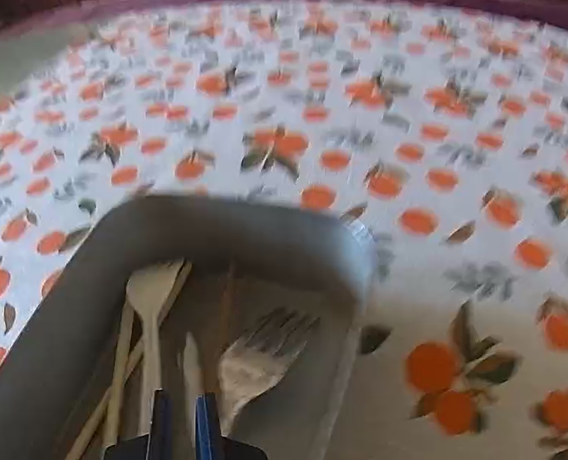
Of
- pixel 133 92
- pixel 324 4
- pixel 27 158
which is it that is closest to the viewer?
pixel 27 158

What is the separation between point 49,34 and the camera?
2.254 ft

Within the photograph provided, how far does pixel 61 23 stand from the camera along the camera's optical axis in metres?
1.165

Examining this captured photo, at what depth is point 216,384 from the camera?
0.620 feet

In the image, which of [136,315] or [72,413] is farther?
[136,315]

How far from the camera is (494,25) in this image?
49.2cm

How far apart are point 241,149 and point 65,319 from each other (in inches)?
7.31

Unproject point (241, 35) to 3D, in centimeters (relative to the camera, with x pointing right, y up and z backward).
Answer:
(-3.9, 22.6, -50.1)

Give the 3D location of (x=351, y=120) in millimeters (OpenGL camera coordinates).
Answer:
(52, 83, -340)

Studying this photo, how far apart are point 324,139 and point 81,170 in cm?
18.4

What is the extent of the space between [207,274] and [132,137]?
0.179 meters

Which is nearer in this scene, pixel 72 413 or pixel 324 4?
pixel 72 413

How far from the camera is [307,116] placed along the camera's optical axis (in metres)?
0.349

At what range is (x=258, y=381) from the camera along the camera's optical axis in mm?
171

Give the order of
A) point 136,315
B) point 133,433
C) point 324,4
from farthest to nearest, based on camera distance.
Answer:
point 324,4, point 136,315, point 133,433

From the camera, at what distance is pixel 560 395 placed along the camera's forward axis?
0.174 metres

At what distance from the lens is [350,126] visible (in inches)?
13.14

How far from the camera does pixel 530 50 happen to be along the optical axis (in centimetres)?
43.6

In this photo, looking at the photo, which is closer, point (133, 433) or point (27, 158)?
point (133, 433)

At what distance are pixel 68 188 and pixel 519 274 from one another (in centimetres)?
30.5

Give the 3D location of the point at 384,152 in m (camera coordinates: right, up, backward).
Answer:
(0.069, 0.053, -0.306)

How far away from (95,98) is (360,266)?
36.2 centimetres

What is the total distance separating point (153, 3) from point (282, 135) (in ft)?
3.302
